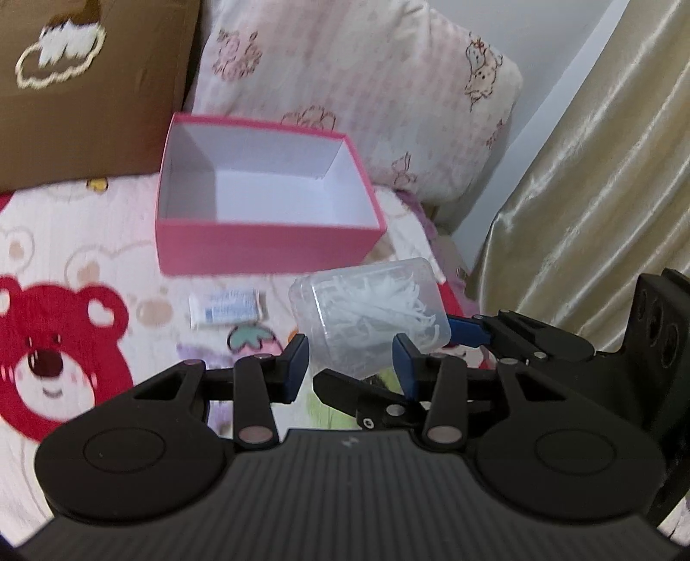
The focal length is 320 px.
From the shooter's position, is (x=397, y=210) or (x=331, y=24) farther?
(x=397, y=210)

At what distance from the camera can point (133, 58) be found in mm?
276

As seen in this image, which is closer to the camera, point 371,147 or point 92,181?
point 92,181

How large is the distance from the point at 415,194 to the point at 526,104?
0.510 meters

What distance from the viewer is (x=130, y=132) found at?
13.60 inches

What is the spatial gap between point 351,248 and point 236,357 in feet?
0.665

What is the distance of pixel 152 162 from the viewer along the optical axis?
407 mm

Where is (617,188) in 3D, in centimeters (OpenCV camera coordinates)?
(62.2, -18.0, 53.4)

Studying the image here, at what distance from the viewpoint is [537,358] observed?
15.2 cm

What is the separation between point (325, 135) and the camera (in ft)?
1.614

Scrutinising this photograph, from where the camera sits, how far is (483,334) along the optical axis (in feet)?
0.628

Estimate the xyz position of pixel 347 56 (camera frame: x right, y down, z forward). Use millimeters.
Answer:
(-2, -314, 409)

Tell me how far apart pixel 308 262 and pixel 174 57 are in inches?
13.63

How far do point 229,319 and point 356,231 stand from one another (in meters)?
0.188

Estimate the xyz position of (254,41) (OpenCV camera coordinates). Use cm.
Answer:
(-12.6, -30.2, 34.0)

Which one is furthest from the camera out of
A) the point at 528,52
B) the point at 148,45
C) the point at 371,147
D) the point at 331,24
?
the point at 528,52

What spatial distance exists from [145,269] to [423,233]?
0.474m

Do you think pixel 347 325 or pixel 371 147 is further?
pixel 371 147

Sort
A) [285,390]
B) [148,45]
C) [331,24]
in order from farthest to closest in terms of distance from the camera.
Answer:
[331,24]
[148,45]
[285,390]

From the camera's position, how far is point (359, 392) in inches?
4.87

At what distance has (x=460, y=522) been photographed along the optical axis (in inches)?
1.46

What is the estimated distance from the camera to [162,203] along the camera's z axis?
334 mm

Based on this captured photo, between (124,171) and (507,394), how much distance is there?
1.737 ft
